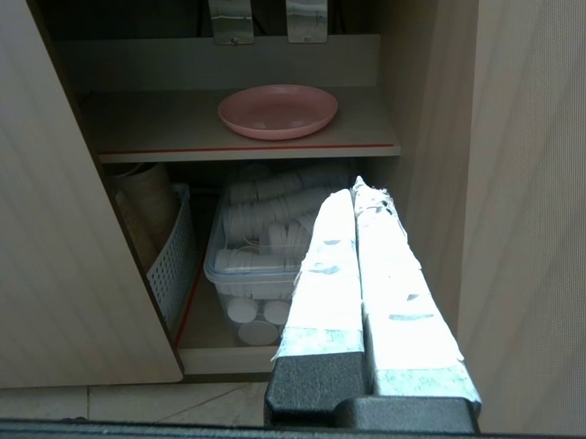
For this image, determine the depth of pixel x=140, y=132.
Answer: Somewhere near 677 millimeters.
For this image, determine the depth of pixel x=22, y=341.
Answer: Somewhere near 711 millimeters.
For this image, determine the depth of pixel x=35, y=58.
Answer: Somewhere near 408 millimeters.
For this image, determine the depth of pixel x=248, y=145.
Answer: Somewhere near 614 millimeters.
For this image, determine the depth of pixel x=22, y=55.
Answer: Somewhere near 407 millimeters.
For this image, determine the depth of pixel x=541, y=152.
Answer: Somewhere near 253 millimeters.
